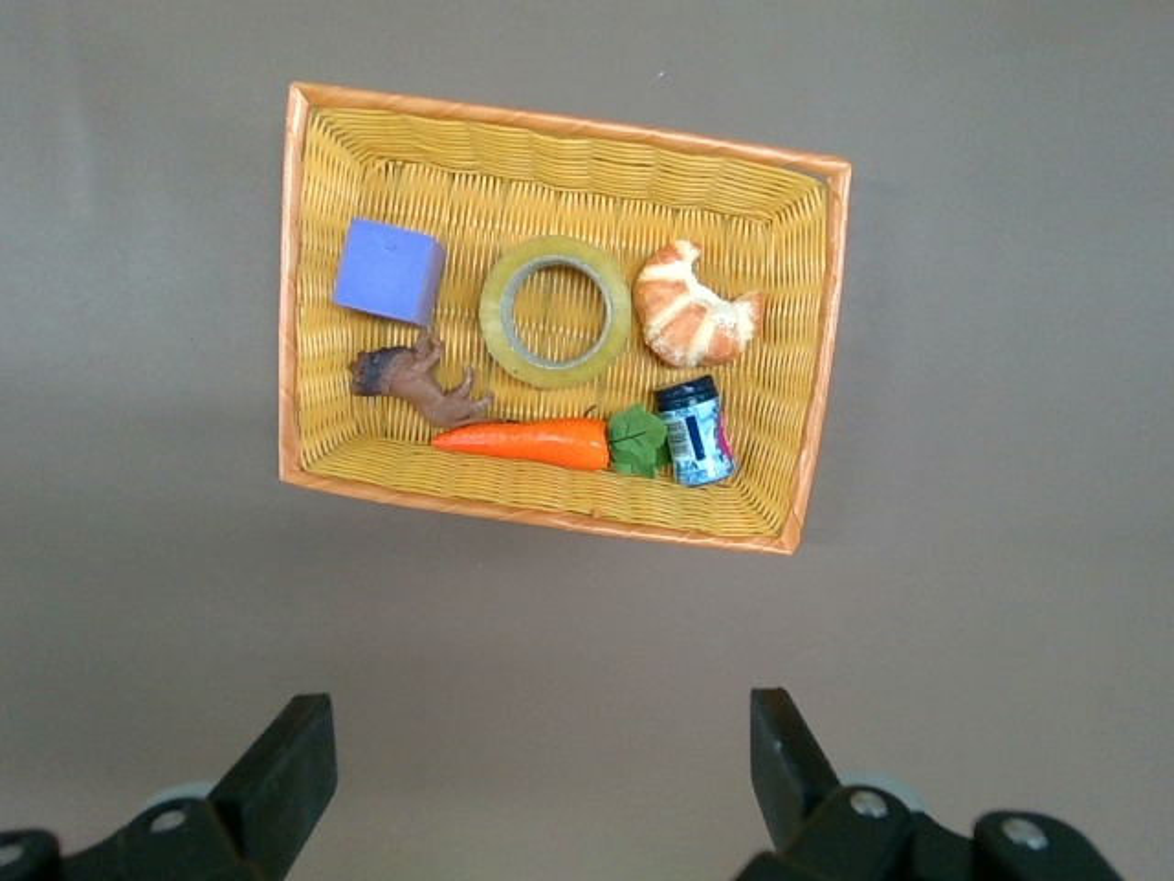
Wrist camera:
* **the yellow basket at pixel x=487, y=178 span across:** 15.5 inches
